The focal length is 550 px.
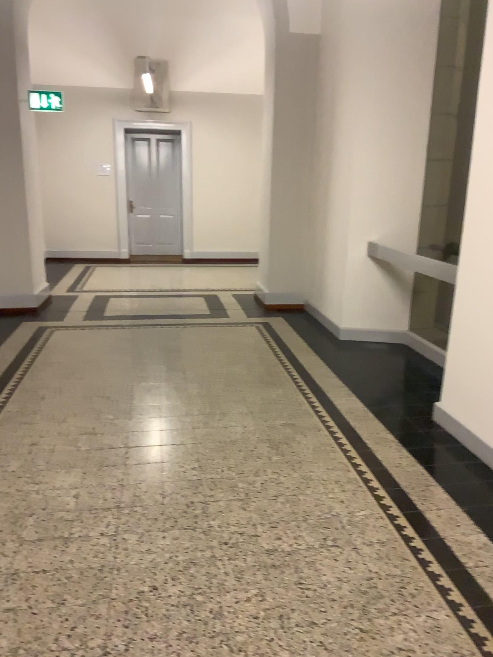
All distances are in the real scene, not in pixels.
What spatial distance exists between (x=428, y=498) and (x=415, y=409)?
43.6 inches

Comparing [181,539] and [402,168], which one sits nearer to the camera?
[181,539]

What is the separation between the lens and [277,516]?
2539 mm

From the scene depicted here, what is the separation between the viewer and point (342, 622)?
195cm

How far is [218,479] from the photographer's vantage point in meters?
2.83

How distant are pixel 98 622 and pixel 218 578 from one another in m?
0.46

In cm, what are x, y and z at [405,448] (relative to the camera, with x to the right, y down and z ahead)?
(91, 69, 319)

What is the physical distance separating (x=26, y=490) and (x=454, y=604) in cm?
194

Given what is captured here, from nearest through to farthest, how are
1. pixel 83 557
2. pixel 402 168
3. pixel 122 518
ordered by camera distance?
pixel 83 557 < pixel 122 518 < pixel 402 168

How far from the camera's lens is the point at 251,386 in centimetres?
413

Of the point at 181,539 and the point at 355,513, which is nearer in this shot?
the point at 181,539

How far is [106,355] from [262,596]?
3.01 meters

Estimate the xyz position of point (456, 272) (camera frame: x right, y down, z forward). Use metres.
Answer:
(1.24, -0.33, 3.28)

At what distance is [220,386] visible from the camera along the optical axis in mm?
4107

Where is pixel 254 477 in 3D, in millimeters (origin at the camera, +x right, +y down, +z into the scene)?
(41, 767, 2866)

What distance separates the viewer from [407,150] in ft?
16.1

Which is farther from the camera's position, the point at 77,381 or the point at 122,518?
the point at 77,381

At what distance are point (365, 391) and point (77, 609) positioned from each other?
2628mm

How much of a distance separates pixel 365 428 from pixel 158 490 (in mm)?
1394

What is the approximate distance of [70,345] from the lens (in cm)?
493

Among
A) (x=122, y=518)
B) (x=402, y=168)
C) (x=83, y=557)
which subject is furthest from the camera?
(x=402, y=168)

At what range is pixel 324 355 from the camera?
16.2 ft

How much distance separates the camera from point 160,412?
3613 millimetres
